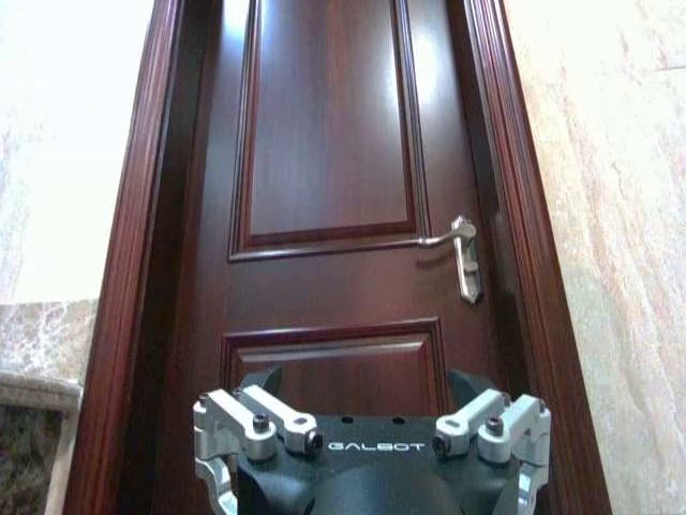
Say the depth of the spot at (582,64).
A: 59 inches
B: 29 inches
B
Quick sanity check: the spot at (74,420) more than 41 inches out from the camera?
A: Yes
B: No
B
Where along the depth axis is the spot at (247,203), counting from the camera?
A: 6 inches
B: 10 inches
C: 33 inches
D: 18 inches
C
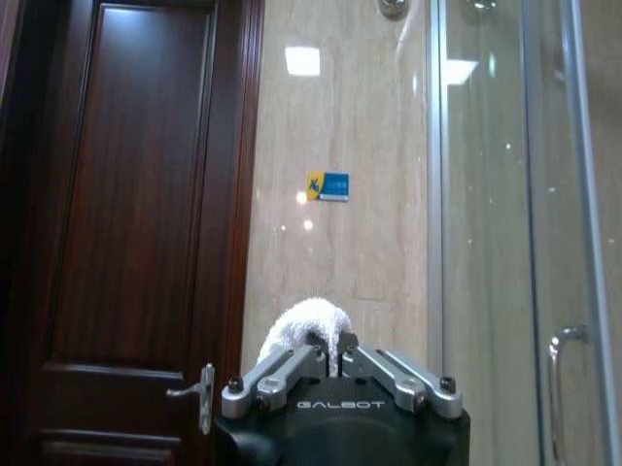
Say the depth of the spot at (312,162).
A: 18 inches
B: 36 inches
B
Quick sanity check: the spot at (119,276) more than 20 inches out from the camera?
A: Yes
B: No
A
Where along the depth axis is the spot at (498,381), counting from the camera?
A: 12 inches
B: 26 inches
B
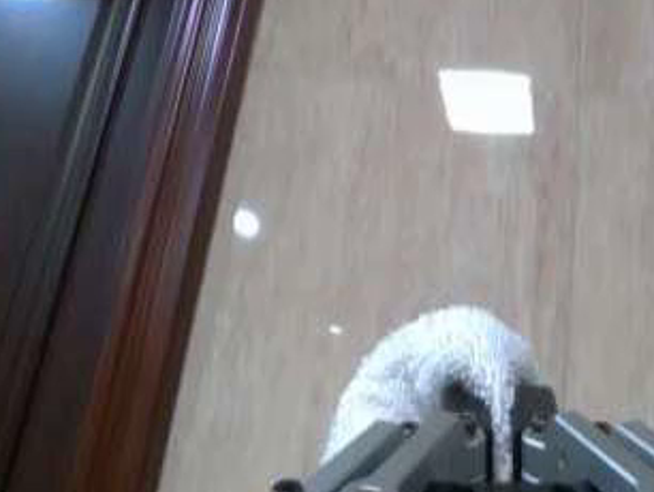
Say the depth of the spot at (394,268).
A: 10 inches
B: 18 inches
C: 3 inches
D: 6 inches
B
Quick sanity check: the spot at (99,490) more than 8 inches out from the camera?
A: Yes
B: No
A
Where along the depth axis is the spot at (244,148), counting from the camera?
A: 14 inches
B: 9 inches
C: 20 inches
C
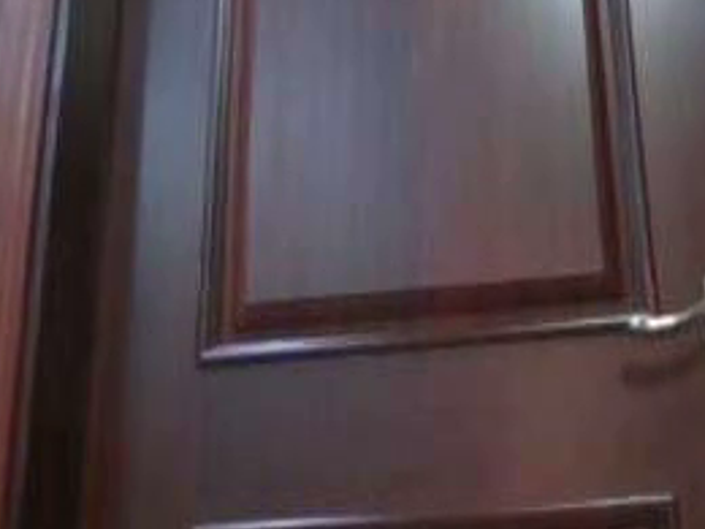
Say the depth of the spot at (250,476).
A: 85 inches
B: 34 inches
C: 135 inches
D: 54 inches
B
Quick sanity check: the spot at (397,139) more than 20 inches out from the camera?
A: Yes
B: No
A
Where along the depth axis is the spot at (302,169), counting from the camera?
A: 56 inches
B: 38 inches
B
